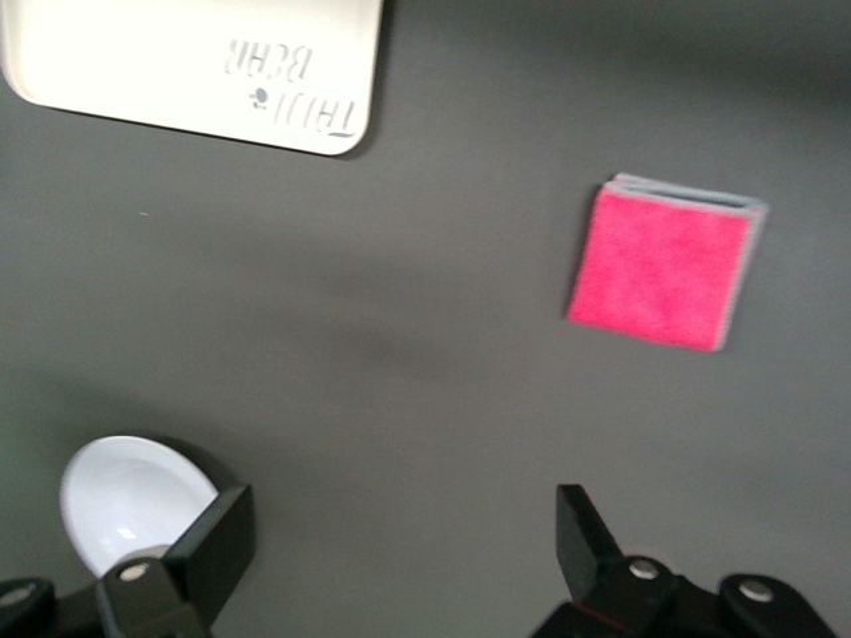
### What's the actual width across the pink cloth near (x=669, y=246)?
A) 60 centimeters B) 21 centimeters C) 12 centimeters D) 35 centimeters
C) 12 centimeters

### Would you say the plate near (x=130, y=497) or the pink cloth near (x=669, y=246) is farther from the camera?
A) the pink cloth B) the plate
B) the plate

